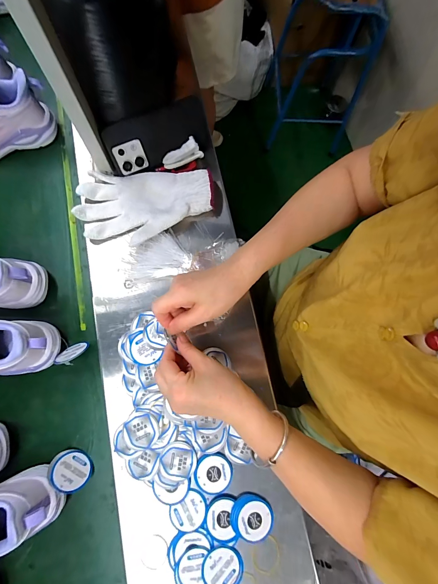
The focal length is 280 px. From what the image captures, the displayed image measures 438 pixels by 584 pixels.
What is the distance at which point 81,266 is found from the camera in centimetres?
45.1

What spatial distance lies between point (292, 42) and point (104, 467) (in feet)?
5.62

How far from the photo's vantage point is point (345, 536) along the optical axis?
28.8cm

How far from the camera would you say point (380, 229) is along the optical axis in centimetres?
27.4

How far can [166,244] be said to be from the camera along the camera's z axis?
0.42 m

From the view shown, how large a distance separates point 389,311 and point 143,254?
0.33 metres

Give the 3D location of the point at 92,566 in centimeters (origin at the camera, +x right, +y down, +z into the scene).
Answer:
(-16.5, 35.9, 36.2)

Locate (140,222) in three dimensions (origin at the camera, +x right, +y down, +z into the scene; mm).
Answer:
(-125, -110, 439)

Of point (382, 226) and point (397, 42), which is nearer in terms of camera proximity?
point (382, 226)

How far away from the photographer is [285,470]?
301mm

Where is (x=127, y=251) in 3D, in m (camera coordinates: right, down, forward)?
(-0.143, -0.063, 0.433)

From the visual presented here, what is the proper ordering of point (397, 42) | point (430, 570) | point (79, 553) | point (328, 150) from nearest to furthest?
point (430, 570) → point (79, 553) → point (397, 42) → point (328, 150)

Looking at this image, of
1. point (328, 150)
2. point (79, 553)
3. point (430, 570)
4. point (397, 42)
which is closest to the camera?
point (430, 570)

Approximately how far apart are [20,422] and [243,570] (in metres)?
0.36

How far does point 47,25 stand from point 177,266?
28.5 centimetres

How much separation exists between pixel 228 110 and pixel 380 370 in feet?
4.90

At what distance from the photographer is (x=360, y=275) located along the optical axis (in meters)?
0.28

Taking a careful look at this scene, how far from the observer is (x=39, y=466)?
38.2cm

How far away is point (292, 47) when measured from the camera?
4.217 ft

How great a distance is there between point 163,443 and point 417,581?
27.9cm

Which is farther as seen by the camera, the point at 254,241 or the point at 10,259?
the point at 10,259

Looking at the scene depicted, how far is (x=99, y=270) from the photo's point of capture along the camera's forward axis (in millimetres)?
433

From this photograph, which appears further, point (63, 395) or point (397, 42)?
point (397, 42)
